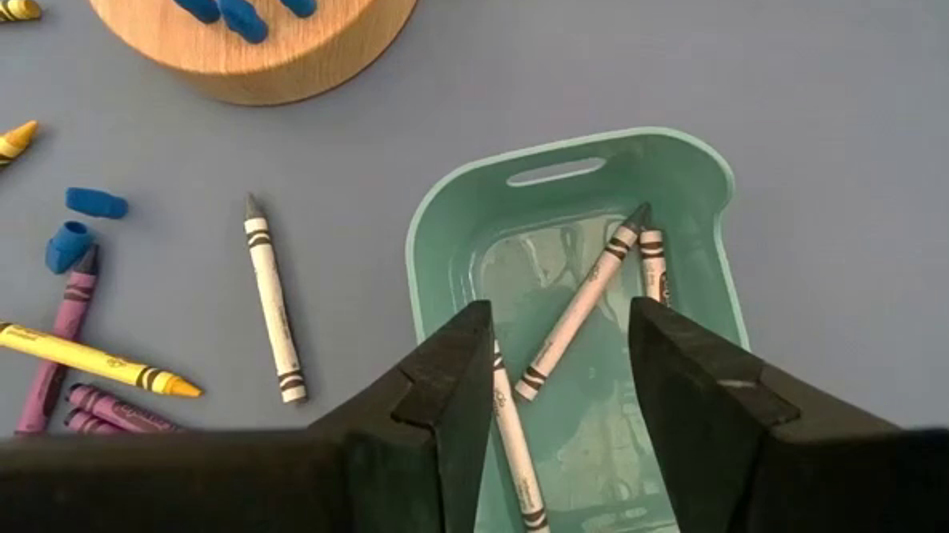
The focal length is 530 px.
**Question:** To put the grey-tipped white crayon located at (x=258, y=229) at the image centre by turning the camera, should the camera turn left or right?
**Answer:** Left

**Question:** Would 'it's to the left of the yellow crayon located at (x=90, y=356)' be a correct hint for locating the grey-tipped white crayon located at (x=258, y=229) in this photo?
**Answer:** No

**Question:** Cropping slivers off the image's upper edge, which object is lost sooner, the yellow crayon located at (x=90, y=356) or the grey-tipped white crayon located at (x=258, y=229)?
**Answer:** The grey-tipped white crayon

